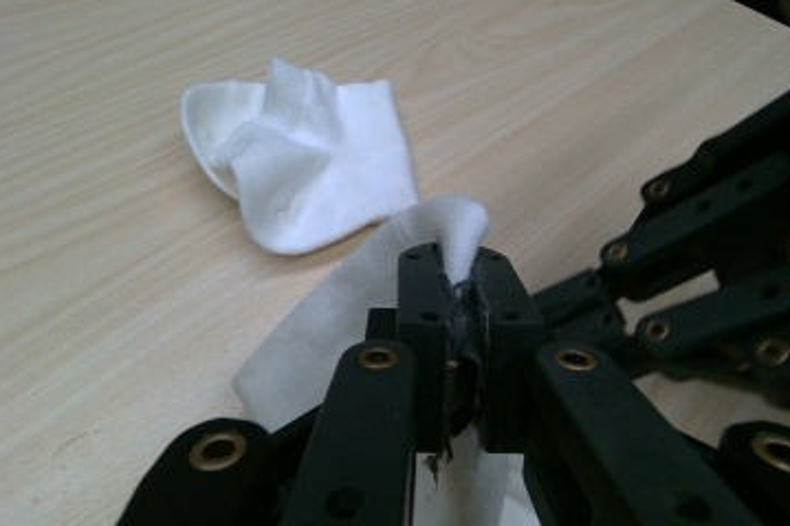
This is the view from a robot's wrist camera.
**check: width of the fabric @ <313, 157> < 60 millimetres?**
No.

